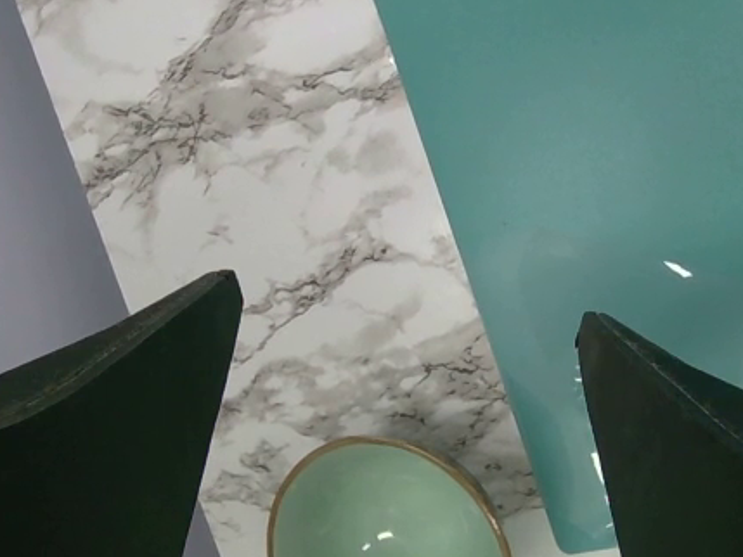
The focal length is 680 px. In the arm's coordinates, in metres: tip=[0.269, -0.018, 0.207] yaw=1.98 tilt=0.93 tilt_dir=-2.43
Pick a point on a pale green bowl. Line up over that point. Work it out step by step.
Pale green bowl: at (387, 552)
Going straight down, the gripper lands at: (560, 277)
Error right in the picture ≈ -0.085 m
Error up in the picture ≈ -0.142 m
Picture right, in the arm's axes = (cos(yaw), sin(yaw)) = (cos(1.98), sin(1.98)) = (-0.398, 0.917)
Picture up, in the arm's axes = (-sin(yaw), cos(yaw)) = (-0.917, -0.398)
Move = error right × picture right + error up × picture up = -0.085 × (-0.398, 0.917) + (-0.142) × (-0.917, -0.398) = (0.164, -0.021) m
Target = tip + move = (0.269, -0.018) + (0.164, -0.021) = (0.433, -0.039) m
Distance to move = √(0.164² + (-0.021)²) = 0.165 m
Lined up before the move (within 0.02 m)? 0.165 ≥ 0.02, so no
